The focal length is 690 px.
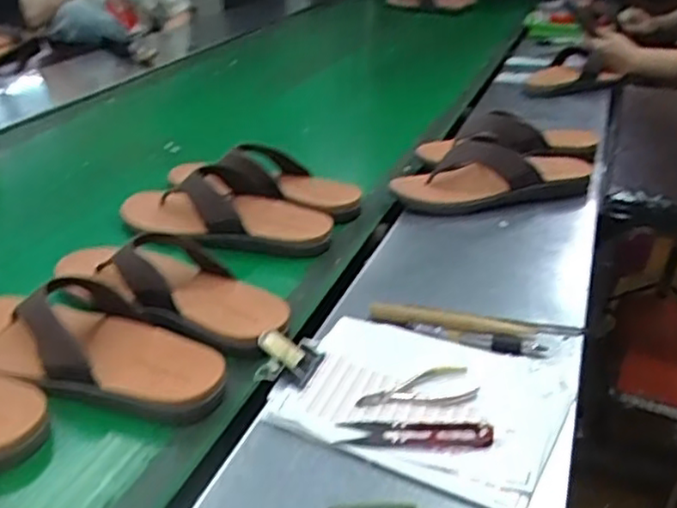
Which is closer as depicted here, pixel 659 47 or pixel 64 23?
pixel 659 47

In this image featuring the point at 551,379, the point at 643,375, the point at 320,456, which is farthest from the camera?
the point at 643,375

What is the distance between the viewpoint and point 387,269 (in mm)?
795

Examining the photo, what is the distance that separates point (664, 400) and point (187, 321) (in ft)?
3.636

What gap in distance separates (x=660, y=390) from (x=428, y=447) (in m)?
1.063

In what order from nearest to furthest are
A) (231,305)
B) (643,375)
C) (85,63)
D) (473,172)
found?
(231,305) < (473,172) < (643,375) < (85,63)

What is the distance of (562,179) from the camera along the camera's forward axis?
95.9cm

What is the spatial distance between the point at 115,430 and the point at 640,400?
1164 mm

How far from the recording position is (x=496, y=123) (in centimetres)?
102.4

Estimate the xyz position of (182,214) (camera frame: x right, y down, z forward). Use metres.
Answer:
(-0.207, -0.052, 0.912)

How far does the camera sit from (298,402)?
0.570m

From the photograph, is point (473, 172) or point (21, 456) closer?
point (21, 456)

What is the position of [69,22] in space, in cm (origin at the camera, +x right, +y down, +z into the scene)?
(-78.8, -67.8, 200.6)

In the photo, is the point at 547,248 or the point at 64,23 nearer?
the point at 547,248

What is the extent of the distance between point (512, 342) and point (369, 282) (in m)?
0.191

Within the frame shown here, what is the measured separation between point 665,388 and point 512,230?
761 millimetres

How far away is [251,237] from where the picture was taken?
2.788 feet

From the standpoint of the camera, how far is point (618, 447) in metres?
1.384

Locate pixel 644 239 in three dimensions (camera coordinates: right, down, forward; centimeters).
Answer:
(40.5, -1.9, 90.7)

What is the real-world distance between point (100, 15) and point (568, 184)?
164.9 cm

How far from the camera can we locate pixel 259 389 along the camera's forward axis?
2.002ft

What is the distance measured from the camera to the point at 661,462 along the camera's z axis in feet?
4.416

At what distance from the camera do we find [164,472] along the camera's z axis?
541 millimetres
